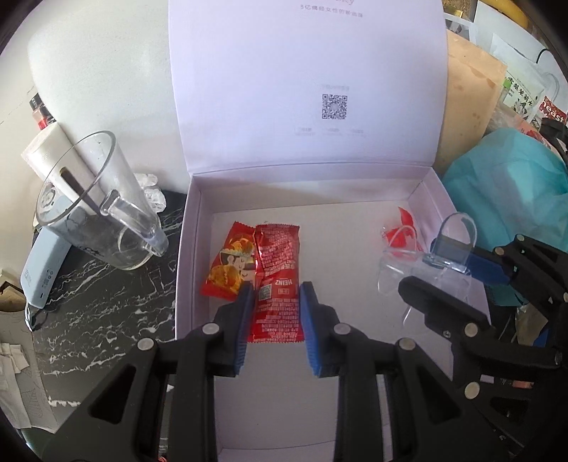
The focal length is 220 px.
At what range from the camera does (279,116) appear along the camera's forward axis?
5.44 inches

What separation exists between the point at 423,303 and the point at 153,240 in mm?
159

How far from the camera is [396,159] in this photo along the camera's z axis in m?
0.16

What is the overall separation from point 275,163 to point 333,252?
0.297ft

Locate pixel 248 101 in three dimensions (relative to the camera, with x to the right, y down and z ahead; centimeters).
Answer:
(-1.9, -8.6, 13.0)

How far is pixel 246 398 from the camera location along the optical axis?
0.13 meters

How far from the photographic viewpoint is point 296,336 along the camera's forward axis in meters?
0.11

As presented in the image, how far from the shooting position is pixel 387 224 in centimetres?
20.0

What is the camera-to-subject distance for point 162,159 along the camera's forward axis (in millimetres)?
174

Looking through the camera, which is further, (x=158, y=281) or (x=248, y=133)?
(x=158, y=281)

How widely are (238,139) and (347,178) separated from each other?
97 mm

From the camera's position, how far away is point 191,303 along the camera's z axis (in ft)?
0.43

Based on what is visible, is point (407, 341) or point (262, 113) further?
point (262, 113)

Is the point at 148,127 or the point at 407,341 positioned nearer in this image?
the point at 407,341

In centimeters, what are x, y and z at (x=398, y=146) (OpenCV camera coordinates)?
(10.3, -7.0, 15.7)

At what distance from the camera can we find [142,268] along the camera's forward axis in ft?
0.60

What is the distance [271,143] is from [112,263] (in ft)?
0.56

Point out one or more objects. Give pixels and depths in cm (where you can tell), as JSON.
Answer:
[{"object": "small red plastic propeller", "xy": [403, 231], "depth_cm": 17.8}, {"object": "brown paper bag", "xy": [469, 100]}, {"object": "black marble counter", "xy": [107, 302], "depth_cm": 16.2}, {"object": "red Heinz ketchup packet", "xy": [279, 270], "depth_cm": 12.8}, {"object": "pale blue power bank", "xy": [43, 270]}, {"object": "teal cloth", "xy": [504, 199]}]
